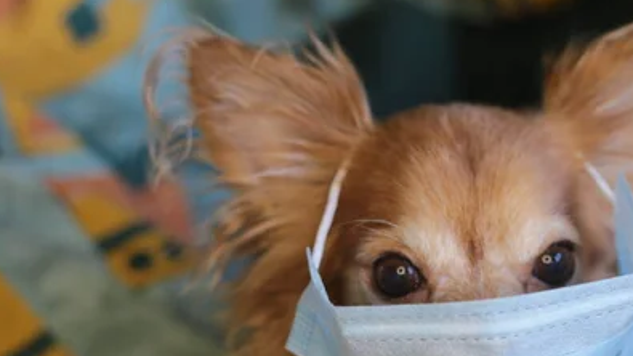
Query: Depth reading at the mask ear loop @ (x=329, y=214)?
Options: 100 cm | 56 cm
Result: 56 cm
